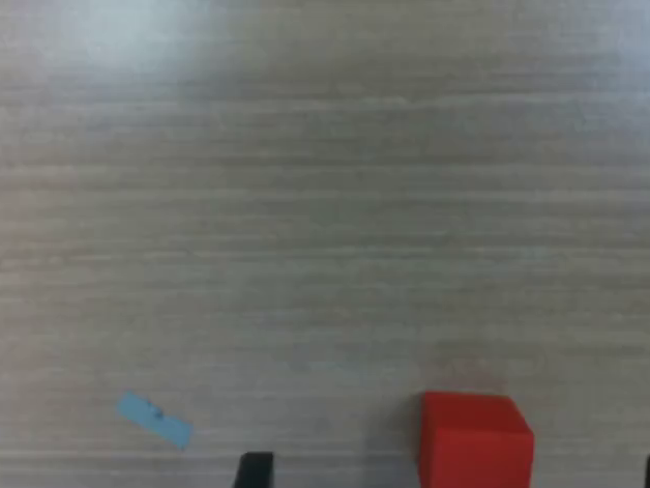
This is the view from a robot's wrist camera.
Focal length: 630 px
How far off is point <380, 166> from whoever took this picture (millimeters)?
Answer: Approximately 176 mm.
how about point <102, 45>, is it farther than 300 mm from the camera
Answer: No.
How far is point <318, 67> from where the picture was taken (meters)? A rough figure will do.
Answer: Approximately 0.17 m.
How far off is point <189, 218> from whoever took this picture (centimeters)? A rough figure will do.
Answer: Approximately 18 cm.
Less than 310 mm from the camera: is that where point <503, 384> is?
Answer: Yes.
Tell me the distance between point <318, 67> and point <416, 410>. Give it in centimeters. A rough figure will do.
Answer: Approximately 10 cm.
